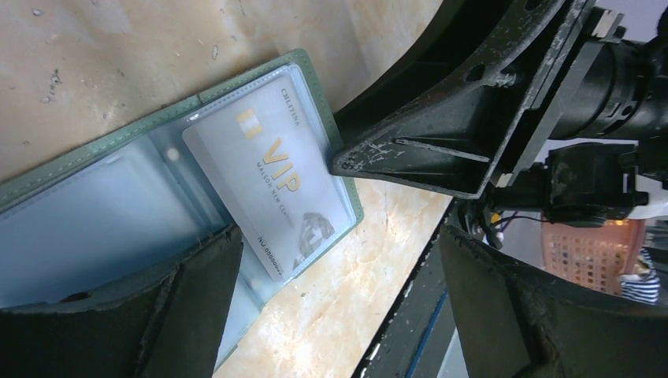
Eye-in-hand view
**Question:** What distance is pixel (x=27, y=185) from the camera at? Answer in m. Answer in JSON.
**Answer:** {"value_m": 0.102}

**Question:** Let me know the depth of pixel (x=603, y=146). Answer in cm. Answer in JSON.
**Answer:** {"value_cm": 34.9}

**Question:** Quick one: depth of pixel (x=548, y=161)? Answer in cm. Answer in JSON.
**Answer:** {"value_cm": 39.4}

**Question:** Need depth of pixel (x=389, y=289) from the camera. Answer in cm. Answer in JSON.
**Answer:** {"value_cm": 27.2}

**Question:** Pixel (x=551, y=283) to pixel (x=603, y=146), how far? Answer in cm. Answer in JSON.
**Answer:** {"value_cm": 35.2}

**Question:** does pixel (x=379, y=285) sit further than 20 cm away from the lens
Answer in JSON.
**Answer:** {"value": true}

